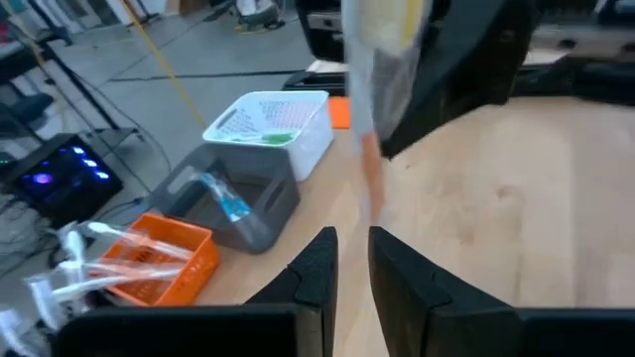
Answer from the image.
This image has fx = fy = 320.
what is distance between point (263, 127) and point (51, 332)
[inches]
17.7 in
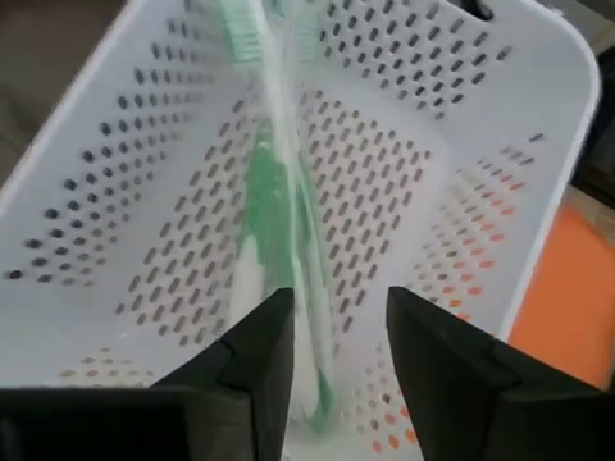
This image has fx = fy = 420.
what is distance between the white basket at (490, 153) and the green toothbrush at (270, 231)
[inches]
4.2 in
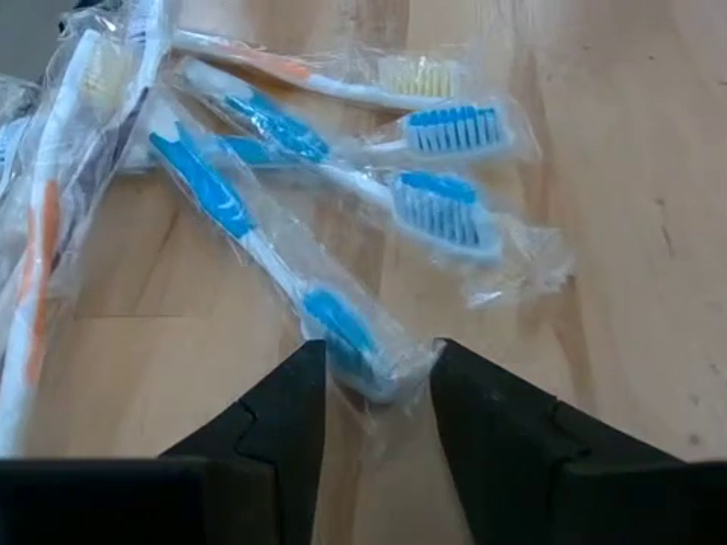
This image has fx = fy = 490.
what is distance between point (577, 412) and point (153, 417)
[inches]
3.6 in
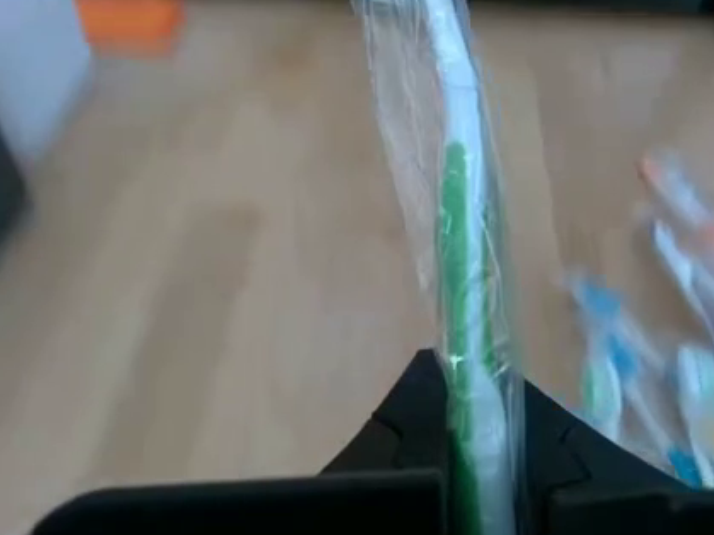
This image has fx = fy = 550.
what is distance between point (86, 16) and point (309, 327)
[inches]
15.5 in
